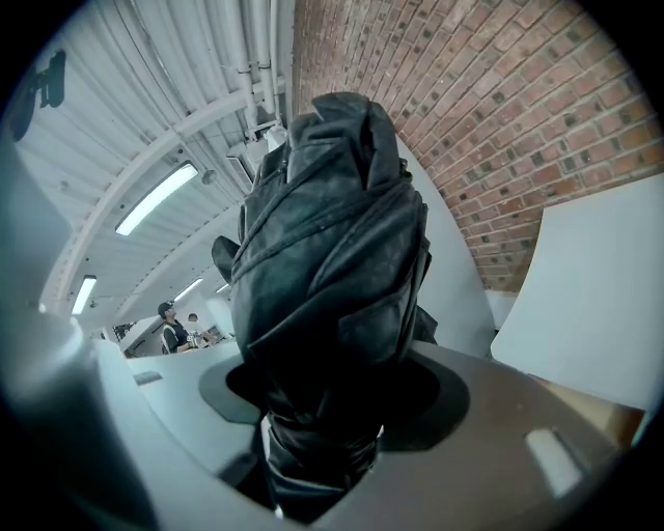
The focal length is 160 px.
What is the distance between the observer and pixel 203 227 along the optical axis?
2750 mm

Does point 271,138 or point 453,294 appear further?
point 453,294

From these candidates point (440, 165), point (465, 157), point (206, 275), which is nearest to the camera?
point (465, 157)

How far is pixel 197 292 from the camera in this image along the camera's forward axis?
3144 mm

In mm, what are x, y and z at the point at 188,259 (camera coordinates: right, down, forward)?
(-3258, -4, 2764)

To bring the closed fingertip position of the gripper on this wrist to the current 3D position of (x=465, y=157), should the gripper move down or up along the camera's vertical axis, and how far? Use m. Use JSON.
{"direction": "up", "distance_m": 0.484}

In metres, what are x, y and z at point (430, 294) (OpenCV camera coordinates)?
(0.369, 0.131, 0.538)

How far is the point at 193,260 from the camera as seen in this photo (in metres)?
2.816

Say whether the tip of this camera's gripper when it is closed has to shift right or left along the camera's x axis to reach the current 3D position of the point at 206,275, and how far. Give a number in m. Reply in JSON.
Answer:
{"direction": "left", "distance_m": 3.100}

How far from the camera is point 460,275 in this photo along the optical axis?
59.9 centimetres

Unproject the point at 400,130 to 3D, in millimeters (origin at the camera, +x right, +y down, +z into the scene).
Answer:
(349, -674, 635)

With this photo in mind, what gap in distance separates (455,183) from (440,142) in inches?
7.83

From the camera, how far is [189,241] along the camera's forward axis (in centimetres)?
263.9

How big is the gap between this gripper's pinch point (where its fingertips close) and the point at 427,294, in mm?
568

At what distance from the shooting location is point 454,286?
1.904 ft

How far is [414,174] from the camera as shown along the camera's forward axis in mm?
602

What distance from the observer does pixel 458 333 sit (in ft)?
1.834

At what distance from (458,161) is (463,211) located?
24.3 centimetres

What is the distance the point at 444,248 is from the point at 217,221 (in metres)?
3.799

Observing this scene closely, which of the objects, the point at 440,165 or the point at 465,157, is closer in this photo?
the point at 465,157

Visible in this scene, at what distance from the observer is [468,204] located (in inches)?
22.84

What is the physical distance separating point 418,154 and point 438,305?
0.731 m

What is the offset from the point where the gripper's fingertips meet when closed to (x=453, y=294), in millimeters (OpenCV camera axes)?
(529, 95, 468)

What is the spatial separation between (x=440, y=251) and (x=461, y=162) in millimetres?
408

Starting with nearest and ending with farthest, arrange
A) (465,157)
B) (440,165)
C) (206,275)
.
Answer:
1. (465,157)
2. (440,165)
3. (206,275)

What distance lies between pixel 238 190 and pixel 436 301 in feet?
10.865

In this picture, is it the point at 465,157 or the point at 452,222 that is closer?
the point at 465,157
